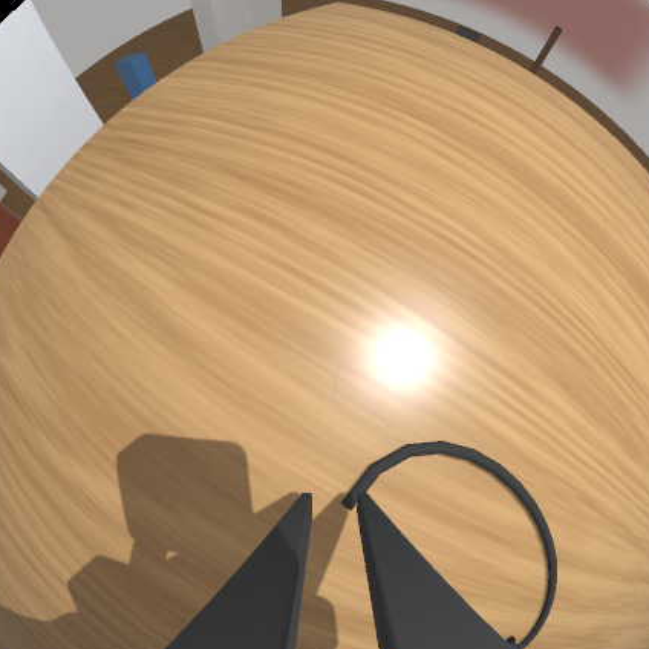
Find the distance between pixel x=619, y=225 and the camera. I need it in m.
0.175 m.
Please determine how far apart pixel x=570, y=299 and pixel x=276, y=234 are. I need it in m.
0.184 m.
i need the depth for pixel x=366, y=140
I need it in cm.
17.6 cm.
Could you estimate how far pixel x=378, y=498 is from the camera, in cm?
11.7 cm.
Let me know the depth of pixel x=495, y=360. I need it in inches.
5.4 in.
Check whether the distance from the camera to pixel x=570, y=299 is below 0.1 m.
No.
